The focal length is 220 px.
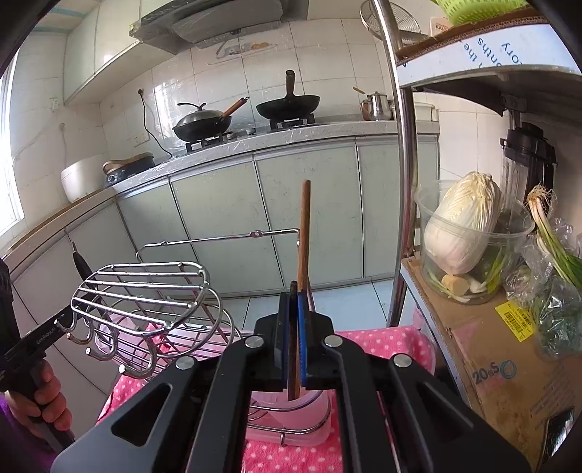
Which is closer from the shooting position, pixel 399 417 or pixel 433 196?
pixel 399 417

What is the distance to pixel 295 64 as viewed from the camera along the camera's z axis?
105.0cm

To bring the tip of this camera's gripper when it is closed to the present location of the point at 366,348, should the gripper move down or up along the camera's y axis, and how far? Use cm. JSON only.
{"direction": "down", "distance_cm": 12.3}

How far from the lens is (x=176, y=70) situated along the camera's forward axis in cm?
102.7

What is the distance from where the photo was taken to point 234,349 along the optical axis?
7.2 centimetres

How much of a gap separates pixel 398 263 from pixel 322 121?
1.073 meters

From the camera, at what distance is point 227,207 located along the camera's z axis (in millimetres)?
913

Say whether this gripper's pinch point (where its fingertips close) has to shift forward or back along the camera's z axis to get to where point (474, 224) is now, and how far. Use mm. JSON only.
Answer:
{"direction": "forward", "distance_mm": 128}

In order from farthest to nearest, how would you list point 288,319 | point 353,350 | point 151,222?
point 151,222
point 288,319
point 353,350

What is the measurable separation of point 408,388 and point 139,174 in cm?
112.6

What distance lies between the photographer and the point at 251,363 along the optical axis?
2.81 inches

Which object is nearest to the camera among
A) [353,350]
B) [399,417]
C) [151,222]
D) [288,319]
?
[399,417]

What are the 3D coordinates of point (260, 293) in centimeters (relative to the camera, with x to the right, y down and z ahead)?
(-16.5, 27.2, 113.7)

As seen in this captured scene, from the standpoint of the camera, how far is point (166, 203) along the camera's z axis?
90.2 cm

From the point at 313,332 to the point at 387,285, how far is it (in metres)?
1.115

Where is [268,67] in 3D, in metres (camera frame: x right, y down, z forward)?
(-0.145, -1.056, 1.061)

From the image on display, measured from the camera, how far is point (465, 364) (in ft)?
0.655

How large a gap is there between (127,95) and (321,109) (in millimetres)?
1460

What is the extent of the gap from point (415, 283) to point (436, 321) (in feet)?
0.324

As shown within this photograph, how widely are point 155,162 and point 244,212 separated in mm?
938

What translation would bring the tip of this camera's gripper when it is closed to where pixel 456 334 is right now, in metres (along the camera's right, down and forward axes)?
(0.247, 0.104, 0.118)

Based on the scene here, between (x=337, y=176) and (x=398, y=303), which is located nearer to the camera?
(x=398, y=303)

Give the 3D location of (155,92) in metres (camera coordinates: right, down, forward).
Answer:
(-0.953, -1.034, 1.094)

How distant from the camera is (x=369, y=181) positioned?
842 mm

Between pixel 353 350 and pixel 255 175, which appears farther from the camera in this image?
pixel 255 175

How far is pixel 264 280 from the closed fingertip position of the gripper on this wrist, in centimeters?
99.1

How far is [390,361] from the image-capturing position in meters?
0.067
